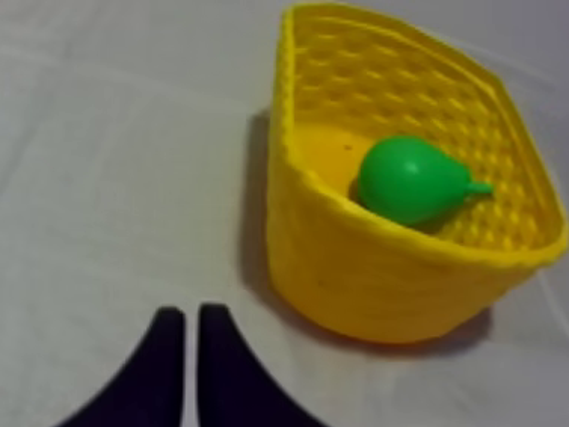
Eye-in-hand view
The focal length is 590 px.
the spot at pixel column 62, row 91 depth (from camera) ... 39.1cm
Distance (the yellow plastic basket at pixel column 356, row 267, the spot at pixel column 65, row 391) ... 14.9cm
the yellow plastic basket at pixel column 356, row 267/the green toy pear at pixel column 417, row 181 farther from lens ... the green toy pear
